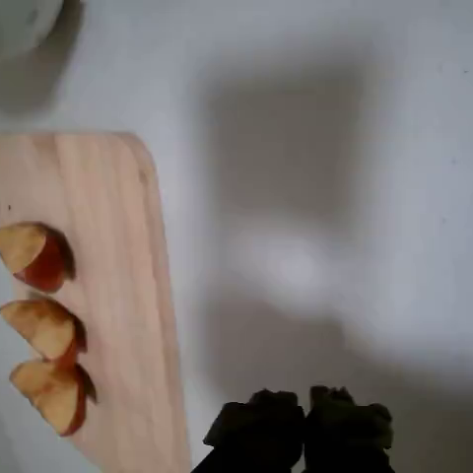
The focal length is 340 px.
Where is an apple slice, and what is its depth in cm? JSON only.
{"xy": [52, 388], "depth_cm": 15.8}
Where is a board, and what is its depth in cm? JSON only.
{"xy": [88, 184], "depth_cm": 12.5}
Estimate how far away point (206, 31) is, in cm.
8.1
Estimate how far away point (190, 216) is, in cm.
10.3
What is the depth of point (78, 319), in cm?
16.3
